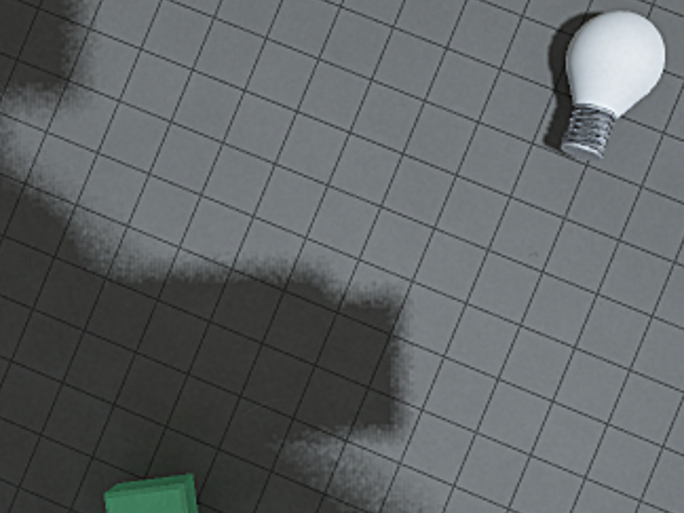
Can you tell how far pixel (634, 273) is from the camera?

About 14 inches.

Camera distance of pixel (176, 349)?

About 13 inches.

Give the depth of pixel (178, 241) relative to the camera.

About 14 inches.

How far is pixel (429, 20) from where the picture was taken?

About 14 inches.

